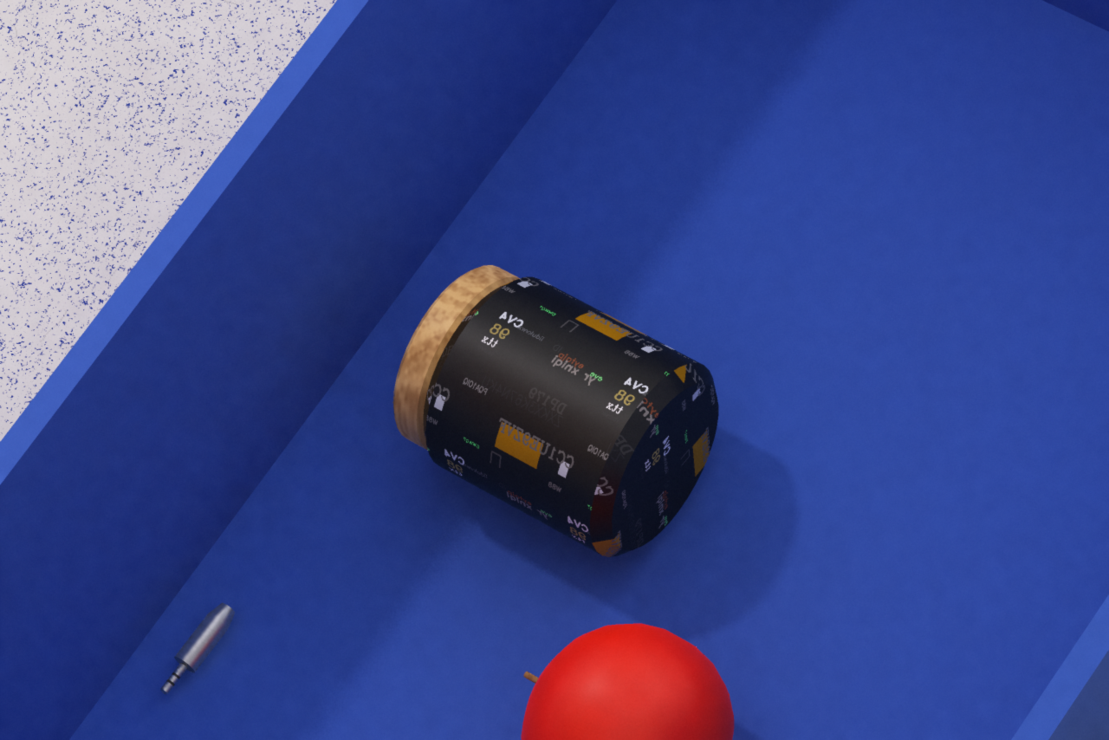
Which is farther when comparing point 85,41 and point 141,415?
point 85,41

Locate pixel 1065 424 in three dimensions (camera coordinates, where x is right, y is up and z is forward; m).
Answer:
(0.200, -0.021, 1.970)

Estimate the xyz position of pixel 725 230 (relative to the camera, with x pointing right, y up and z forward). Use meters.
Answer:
(0.069, 0.057, 2.041)

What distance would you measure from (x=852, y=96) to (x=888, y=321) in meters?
0.107

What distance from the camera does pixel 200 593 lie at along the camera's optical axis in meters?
2.007

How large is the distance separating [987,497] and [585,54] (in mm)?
273

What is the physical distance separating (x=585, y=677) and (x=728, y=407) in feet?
0.577

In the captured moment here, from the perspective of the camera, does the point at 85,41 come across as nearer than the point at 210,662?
No

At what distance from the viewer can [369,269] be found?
6.639 ft

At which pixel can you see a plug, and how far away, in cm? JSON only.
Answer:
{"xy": [200, 643], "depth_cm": 198.6}

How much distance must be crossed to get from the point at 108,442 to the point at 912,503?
316 mm

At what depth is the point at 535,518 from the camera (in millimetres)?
1958

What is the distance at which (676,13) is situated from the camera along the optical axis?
209.4 centimetres

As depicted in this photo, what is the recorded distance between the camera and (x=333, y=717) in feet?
6.464

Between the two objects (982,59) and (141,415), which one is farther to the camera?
(982,59)

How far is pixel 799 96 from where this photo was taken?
2064 millimetres

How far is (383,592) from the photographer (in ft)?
6.535

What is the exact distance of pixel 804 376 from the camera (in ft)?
6.569
